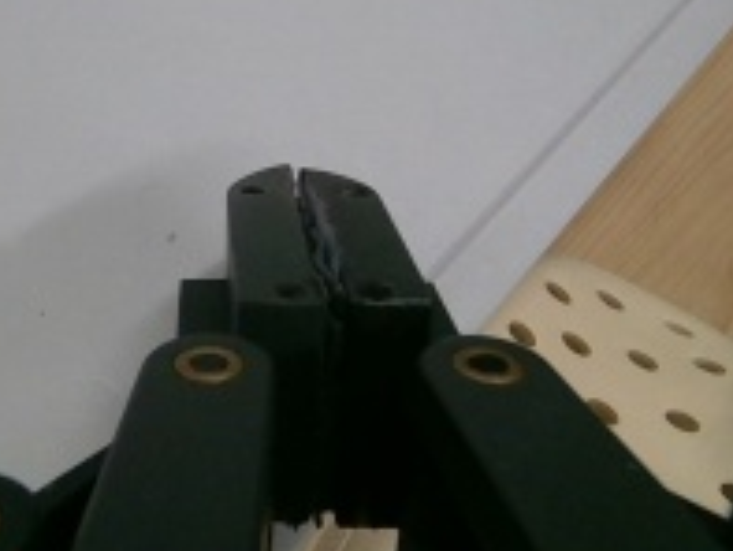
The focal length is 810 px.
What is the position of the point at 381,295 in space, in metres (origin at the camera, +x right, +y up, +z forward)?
(0.001, -0.002, 0.081)

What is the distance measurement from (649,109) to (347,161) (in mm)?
59

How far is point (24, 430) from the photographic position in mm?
92

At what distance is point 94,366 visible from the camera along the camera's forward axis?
0.099m

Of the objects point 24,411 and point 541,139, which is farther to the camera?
point 541,139

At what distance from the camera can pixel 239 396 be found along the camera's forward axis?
0.219ft

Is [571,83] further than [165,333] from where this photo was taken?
Yes

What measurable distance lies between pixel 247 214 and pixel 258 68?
0.043m

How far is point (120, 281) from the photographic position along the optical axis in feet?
0.342

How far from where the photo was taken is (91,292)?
10.2 centimetres

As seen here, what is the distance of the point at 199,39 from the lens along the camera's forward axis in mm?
123

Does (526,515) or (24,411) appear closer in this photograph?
(526,515)

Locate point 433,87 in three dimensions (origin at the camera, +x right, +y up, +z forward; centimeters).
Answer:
(1.1, 3.1, 13.8)

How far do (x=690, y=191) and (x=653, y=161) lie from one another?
22 mm

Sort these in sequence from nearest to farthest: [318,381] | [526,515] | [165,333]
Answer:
[526,515], [318,381], [165,333]

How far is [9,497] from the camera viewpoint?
2.21 inches

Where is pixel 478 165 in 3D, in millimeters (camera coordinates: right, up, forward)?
(17, 18, 135)

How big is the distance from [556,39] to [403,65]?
32 mm

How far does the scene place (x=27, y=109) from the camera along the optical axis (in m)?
0.107

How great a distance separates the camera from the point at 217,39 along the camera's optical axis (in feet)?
0.410

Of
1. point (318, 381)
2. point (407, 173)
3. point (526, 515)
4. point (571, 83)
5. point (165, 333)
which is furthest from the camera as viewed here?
point (571, 83)

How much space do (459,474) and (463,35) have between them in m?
0.098

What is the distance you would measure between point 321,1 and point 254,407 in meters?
0.091
